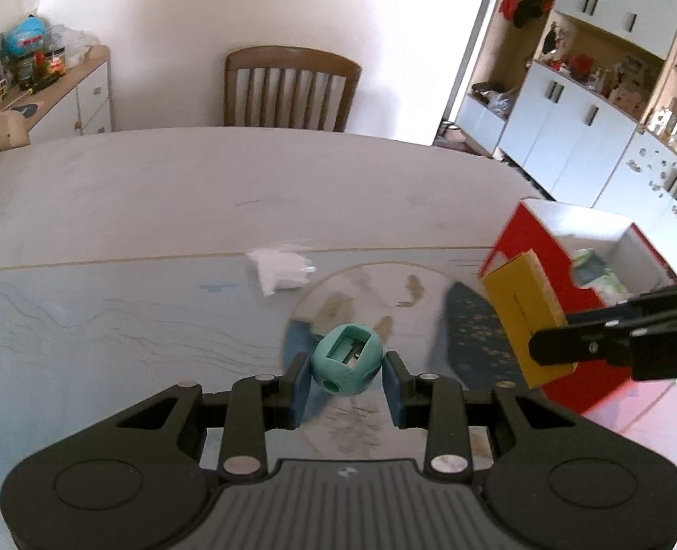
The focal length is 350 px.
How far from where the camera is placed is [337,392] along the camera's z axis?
5.86 inches

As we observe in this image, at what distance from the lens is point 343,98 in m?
1.106

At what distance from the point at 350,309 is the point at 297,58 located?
100.9 cm

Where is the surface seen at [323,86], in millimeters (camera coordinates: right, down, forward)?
(-56, -648, 1094)

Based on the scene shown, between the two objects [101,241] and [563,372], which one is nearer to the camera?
[563,372]

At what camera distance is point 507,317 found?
180 mm

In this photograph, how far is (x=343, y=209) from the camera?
0.428 meters

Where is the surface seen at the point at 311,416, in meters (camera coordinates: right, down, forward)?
(-0.020, 0.103, 0.243)

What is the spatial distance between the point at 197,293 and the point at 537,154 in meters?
2.508

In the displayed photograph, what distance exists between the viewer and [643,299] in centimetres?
14.8

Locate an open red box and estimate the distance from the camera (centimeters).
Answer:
(534, 241), 30.8 centimeters

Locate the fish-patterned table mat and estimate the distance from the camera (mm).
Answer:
[411,292], 352 mm

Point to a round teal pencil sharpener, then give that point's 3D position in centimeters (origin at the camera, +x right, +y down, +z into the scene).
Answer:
(348, 356), at (0.4, 3.7, 15.6)

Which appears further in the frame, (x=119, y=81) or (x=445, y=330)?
(x=119, y=81)

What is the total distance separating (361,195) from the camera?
0.459 m

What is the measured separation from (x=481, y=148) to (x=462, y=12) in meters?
1.787

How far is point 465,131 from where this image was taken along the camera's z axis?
2779mm

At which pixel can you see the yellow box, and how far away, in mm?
[520, 307], 174 mm

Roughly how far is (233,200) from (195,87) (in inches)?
34.33

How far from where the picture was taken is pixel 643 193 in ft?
4.473

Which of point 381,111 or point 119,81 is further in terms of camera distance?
point 381,111
